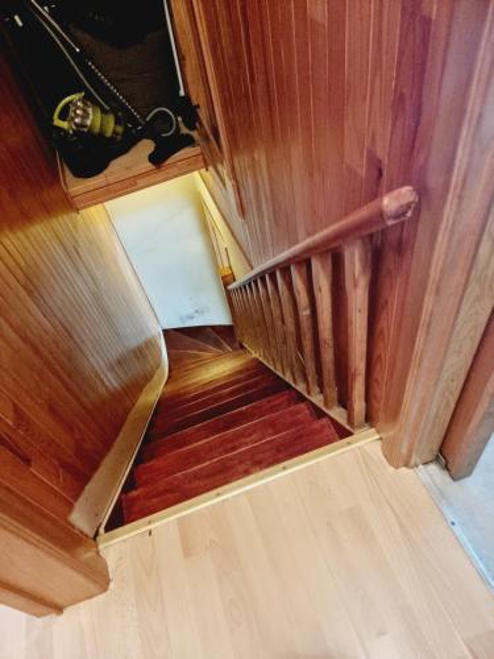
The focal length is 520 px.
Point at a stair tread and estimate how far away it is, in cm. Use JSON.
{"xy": [225, 468], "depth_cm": 161.0}
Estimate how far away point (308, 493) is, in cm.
143.4
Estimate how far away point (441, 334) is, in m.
1.018
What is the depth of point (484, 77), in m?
0.737
